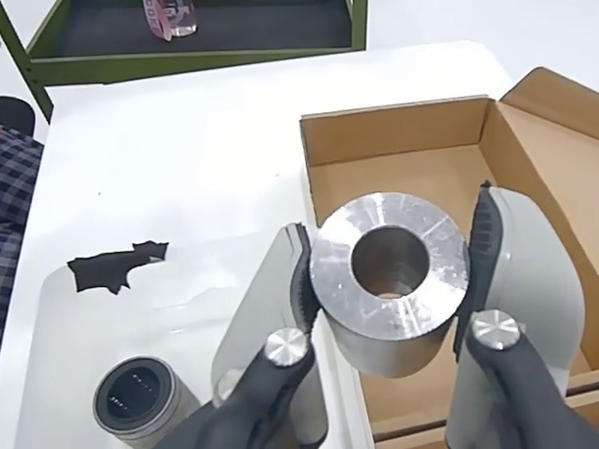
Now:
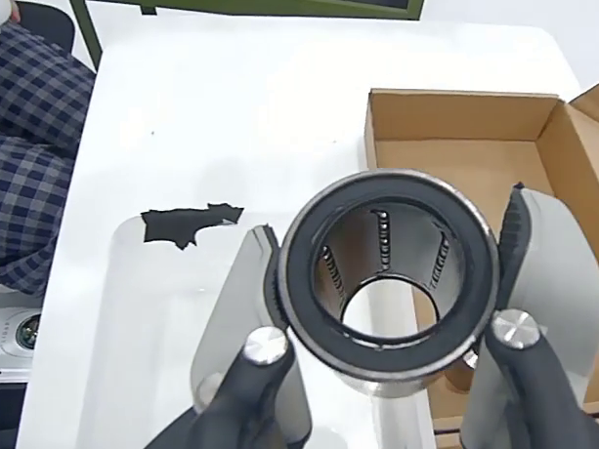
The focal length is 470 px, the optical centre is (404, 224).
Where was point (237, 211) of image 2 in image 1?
[162, 247]
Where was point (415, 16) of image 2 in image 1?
[358, 48]
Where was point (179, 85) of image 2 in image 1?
[123, 146]
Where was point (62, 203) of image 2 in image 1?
[14, 273]
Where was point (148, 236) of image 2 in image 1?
[79, 285]
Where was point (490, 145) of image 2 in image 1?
[432, 155]
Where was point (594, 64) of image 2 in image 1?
hidden
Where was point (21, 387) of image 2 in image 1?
out of view
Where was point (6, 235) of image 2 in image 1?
out of view
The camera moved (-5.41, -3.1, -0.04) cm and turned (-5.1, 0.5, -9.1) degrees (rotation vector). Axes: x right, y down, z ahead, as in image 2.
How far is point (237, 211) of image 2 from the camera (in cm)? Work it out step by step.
Match in image 1: (162, 247)
Lens distortion: small
With the camera's turn undone = (162, 247) rotated by (5.1, -0.5, 9.1) degrees = (159, 166)
Disparity in x = 159 - 237 = -78 px
Pixels from centre = 159 - 404 = -245 px
Depth = (focal length * move right - pixels from centre * move ahead) / disparity = (470 * (-5.41) - (-245) * (-0.04)) / (-78) = (-2542.7 - 9.8) / (-78) = -2552.5 / (-78) = 32.7 cm
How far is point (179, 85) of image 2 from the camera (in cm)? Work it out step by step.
Match in image 1: (123, 146)
Lens distortion: small
With the camera's turn undone = (123, 146) rotated by (5.1, -0.5, 9.1) degrees = (130, 56)
Disparity in x = 130 - 179 = -49 px
Pixels from centre = 130 - 404 = -274 px
Depth = (focal length * move right - pixels from centre * move ahead) / disparity = (470 * (-5.41) - (-274) * (-0.04)) / (-49) = (-2542.7 - 10.96) / (-49) = -2553.66 / (-49) = 52.1 cm
